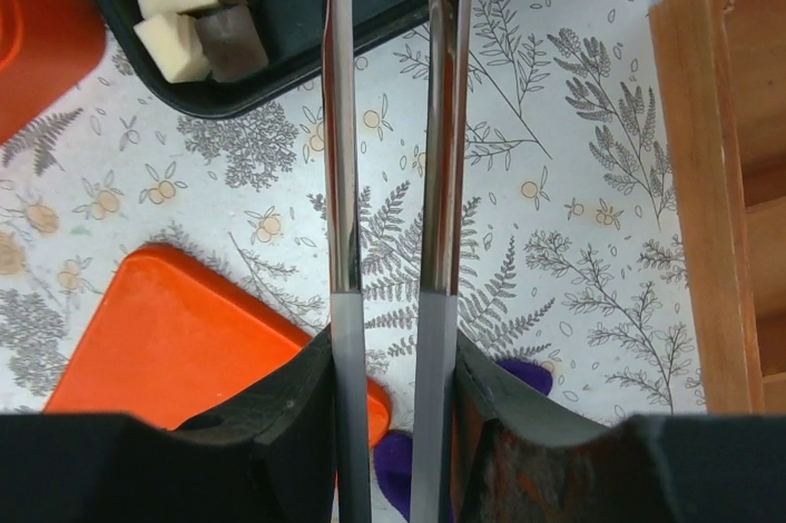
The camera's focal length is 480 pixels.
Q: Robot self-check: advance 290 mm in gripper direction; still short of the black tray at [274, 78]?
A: No.
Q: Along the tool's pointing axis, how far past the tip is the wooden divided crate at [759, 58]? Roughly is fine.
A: 130 mm.
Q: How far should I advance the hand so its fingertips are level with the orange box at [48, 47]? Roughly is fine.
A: 125 mm.
